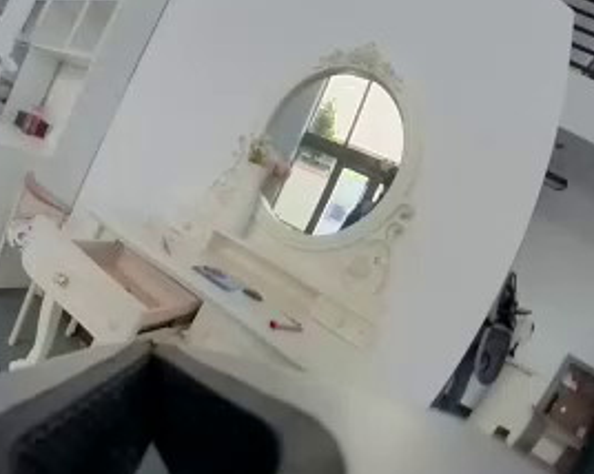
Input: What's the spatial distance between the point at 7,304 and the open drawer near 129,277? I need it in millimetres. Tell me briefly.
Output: The estimated distance from the open drawer near 129,277 to the point at 7,304 is 897 mm.
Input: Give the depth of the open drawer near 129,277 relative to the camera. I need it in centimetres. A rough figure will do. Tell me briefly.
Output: In this image, the depth of the open drawer near 129,277 is roughly 87 cm.
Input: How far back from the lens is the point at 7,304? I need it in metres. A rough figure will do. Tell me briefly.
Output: The camera sees the point at 7,304 at a depth of 1.15 m.
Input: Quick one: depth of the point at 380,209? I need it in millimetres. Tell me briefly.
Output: The point at 380,209 sits 1073 mm from the camera.
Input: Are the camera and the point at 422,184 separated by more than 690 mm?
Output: Yes
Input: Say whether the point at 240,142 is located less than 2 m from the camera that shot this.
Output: Yes
